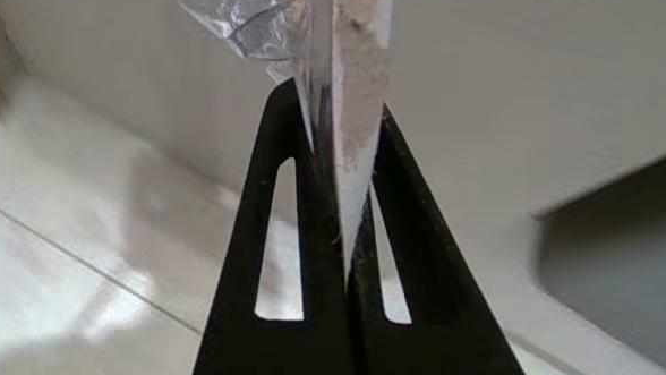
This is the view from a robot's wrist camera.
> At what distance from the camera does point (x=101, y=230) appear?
approx. 26.6 inches
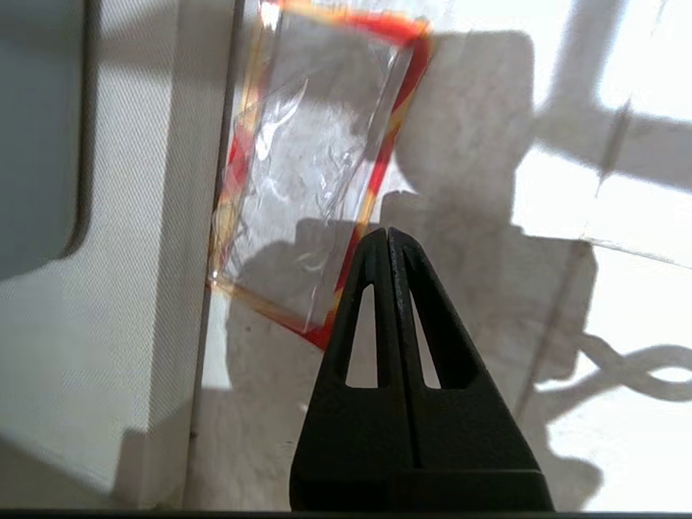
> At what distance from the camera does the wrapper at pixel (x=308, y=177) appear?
approx. 7.7 inches
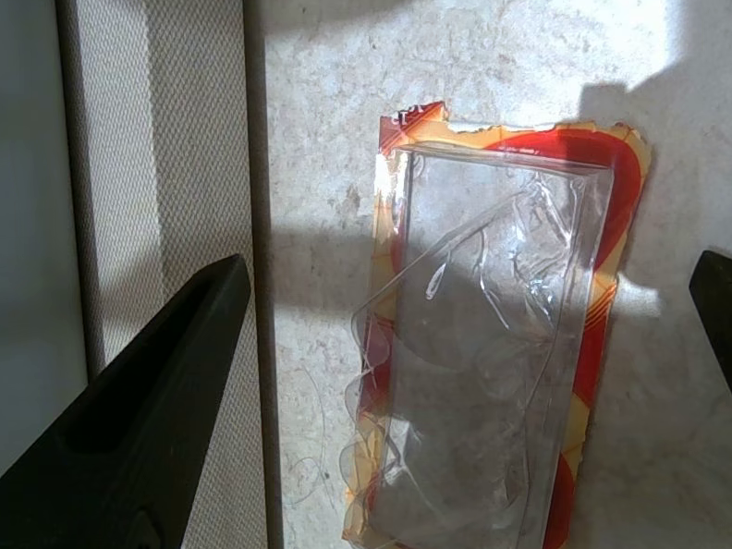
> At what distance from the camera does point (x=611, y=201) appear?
approx. 5.0 inches
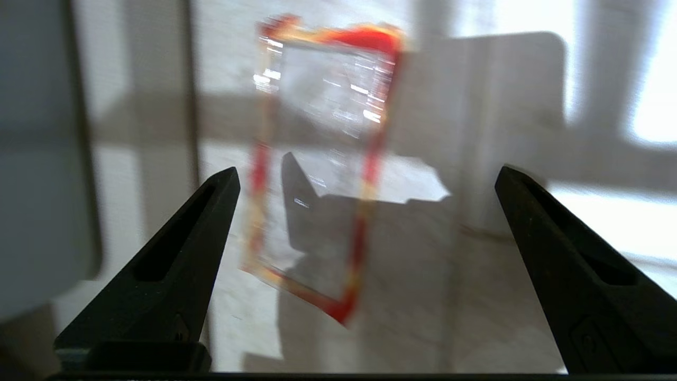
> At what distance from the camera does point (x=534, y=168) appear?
approx. 4.6 inches
